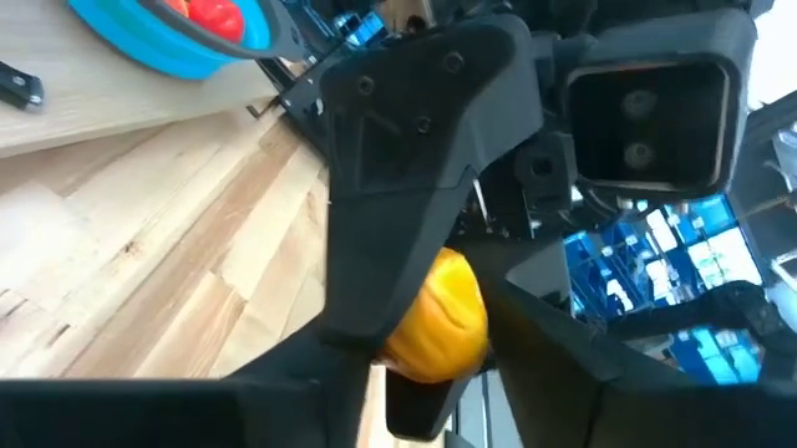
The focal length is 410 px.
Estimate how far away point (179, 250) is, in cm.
33.7
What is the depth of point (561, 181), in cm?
14.2
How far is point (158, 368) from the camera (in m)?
0.278
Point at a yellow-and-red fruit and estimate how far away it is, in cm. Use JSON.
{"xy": [435, 310], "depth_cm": 8.9}
